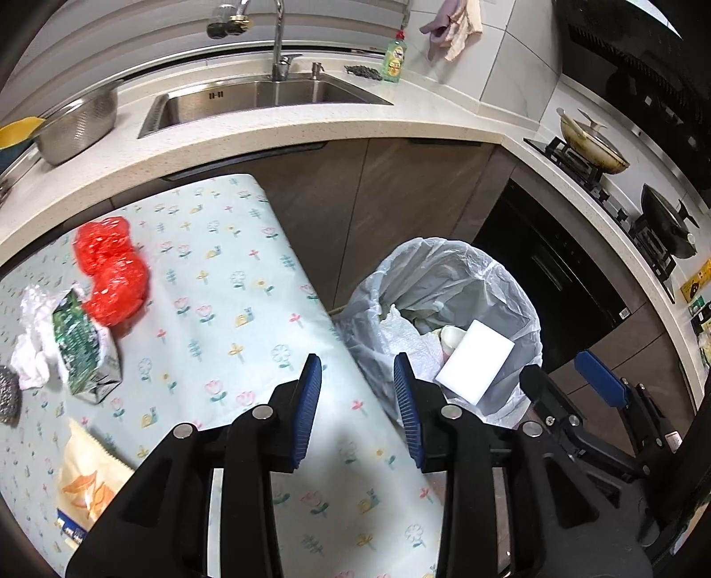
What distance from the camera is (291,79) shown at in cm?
66.4

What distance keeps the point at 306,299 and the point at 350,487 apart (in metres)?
0.17

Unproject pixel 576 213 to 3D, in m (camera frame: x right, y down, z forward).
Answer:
(0.629, -0.217, 0.575)

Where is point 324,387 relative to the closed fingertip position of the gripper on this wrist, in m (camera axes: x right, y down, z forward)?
(-0.026, 0.047, 0.086)

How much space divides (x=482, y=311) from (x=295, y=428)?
373 millimetres

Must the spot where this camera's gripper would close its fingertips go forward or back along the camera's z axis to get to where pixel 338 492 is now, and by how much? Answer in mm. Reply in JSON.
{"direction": "forward", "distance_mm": 35}

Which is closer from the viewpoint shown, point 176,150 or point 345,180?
point 176,150

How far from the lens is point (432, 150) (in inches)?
24.17

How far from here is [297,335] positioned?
240mm

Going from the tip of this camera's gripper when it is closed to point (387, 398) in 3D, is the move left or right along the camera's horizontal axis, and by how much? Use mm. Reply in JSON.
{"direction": "right", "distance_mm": 29}

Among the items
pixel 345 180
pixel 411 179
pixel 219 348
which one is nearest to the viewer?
pixel 219 348

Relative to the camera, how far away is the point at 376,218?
2.382ft

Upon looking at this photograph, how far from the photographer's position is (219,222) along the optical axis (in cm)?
30.9

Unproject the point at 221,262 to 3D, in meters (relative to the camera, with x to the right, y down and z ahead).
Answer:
(-0.148, -0.030, 0.274)

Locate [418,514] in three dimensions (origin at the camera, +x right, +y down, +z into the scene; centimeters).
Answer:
(4.9, 18.0, 16.0)

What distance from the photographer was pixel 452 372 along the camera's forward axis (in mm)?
331

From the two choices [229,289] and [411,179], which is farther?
[411,179]

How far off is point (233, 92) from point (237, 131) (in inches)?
19.25

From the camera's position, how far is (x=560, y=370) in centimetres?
76.1

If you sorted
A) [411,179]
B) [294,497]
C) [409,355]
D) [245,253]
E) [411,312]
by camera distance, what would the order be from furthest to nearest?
[411,179] → [411,312] → [409,355] → [245,253] → [294,497]

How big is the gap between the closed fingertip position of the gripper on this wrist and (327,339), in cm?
11.7

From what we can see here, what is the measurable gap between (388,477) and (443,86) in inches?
43.32

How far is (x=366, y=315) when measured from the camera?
0.26 meters

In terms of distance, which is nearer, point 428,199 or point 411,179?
point 411,179

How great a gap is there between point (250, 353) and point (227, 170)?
0.32 meters

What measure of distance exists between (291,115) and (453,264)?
37.0cm

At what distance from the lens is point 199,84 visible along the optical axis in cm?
56.8
